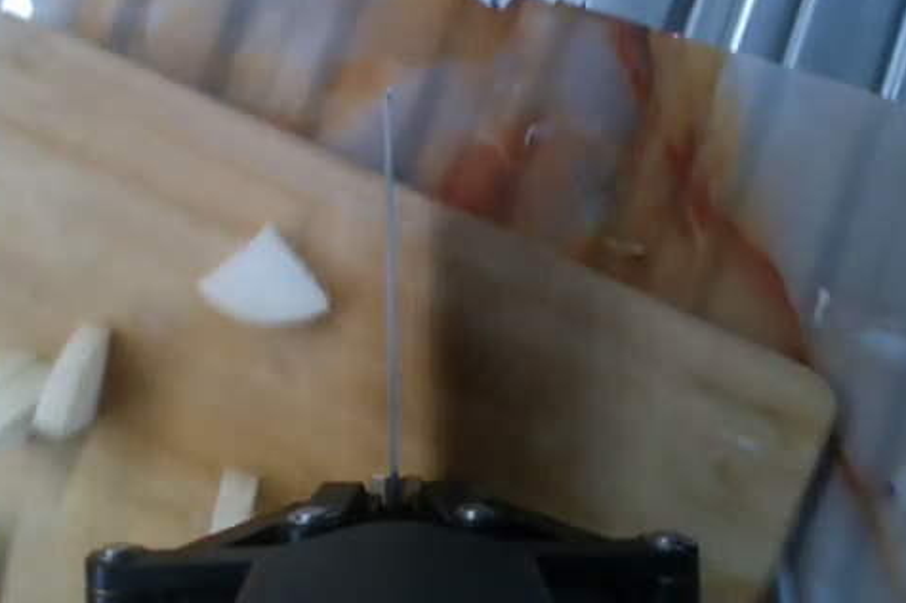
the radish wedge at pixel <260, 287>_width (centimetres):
3.0
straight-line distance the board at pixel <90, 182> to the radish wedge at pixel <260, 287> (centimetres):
7.3
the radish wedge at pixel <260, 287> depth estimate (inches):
11.8
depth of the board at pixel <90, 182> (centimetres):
30.9
